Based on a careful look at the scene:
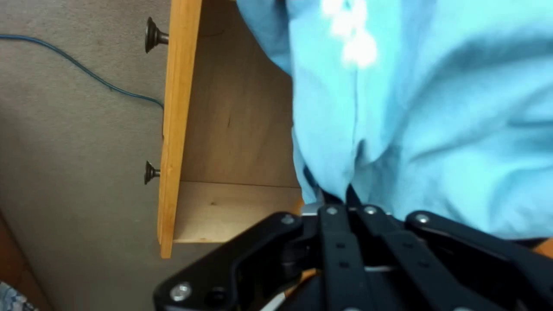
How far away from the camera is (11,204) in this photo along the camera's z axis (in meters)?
1.292

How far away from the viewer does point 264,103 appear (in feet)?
1.370

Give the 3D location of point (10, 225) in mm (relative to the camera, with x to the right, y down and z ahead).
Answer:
(-1165, 293, 1378)

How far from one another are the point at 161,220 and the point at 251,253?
1.006 feet

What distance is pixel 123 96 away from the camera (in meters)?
1.053

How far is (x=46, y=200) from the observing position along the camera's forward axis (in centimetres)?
132.2

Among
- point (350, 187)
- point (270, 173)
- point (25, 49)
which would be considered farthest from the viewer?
point (25, 49)

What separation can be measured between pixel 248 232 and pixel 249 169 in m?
0.399

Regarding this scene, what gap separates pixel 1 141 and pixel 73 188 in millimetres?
303

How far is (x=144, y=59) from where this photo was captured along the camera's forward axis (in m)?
0.975

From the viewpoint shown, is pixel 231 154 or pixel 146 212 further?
pixel 146 212

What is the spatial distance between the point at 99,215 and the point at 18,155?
0.431m

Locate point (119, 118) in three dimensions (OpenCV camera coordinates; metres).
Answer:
(-0.560, -0.138, 1.111)

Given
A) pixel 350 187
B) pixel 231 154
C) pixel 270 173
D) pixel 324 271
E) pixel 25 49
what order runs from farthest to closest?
pixel 25 49
pixel 270 173
pixel 231 154
pixel 350 187
pixel 324 271

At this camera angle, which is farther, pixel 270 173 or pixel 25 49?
pixel 25 49

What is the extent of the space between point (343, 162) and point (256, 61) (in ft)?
0.837

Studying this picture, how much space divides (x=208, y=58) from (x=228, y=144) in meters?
0.142

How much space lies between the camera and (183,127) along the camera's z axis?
27.0cm

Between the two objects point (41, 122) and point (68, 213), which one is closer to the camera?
point (41, 122)

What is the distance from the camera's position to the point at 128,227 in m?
1.554

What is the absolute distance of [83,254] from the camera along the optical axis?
164.1cm

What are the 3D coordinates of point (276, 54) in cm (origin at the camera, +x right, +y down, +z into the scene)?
(-0.2, -7.5, 23.0)

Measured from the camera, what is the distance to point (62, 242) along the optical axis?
5.039ft
